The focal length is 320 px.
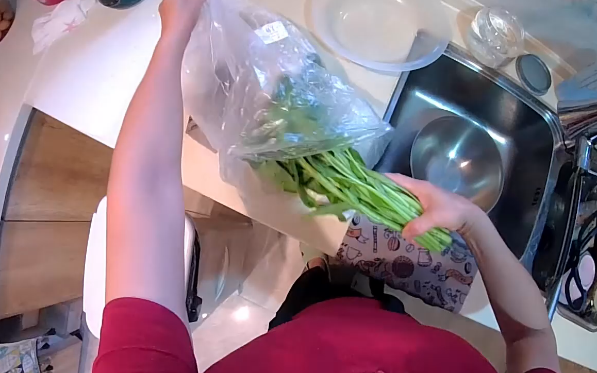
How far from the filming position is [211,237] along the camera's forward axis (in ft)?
4.465

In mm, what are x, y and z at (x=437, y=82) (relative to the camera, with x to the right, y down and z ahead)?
(354, -272, 726)

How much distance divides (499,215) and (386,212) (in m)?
0.411

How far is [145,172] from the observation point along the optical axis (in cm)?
26.6

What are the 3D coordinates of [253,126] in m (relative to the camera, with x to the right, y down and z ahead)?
(-0.049, -0.067, 0.344)

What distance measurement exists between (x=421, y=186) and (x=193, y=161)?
37.3 centimetres

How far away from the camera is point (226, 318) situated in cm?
127.6

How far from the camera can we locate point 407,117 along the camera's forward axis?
0.735 meters

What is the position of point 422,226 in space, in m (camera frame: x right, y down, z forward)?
(0.161, 0.050, 0.386)

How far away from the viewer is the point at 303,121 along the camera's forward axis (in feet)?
1.110

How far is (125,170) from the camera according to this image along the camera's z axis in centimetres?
26.0

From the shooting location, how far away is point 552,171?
1.753ft

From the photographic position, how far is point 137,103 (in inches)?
11.90

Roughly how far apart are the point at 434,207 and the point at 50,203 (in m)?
1.101

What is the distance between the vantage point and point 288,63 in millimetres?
367

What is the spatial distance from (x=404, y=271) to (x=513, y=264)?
0.203 metres
